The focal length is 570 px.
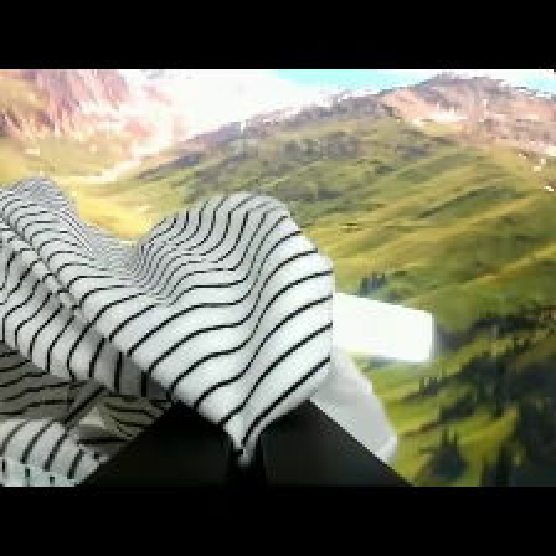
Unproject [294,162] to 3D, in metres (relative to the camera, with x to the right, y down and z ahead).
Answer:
(0.063, -0.171, 0.680)

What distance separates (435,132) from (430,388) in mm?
319

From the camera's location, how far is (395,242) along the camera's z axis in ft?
2.172

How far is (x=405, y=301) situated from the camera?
0.645 meters

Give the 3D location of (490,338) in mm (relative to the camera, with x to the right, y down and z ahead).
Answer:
(287, 38, 657)

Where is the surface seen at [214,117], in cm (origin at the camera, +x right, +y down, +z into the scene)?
(-3.2, -22.7, 68.9)

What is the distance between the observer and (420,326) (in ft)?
2.138

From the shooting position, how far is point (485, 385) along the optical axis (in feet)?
2.140

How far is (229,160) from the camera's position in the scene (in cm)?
67.2

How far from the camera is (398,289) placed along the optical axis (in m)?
0.648

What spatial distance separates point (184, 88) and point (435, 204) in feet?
1.099

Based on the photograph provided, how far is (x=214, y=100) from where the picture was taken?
2.288ft

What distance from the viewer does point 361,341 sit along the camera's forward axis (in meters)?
0.640

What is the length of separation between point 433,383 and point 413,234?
0.173 meters

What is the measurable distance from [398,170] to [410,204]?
1.87 inches

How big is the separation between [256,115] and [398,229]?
0.722ft

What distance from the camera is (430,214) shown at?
67.7 cm

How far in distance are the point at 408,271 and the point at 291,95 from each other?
0.866ft
